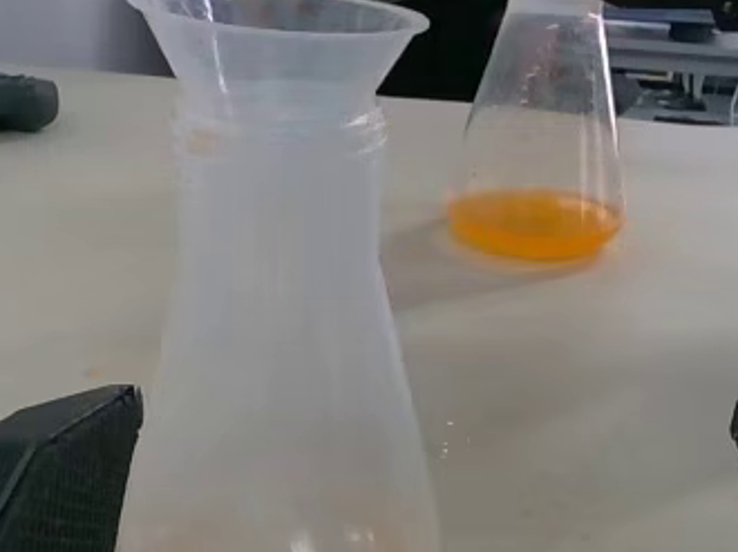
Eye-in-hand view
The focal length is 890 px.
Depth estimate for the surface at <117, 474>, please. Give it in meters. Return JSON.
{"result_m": 0.093}
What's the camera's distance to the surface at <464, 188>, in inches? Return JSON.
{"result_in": 18.1}
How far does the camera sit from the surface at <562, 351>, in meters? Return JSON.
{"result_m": 0.369}
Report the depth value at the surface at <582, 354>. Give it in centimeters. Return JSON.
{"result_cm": 37.0}
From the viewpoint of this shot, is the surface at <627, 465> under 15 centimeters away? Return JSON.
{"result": false}
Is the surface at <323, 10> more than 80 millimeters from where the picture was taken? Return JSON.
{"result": true}
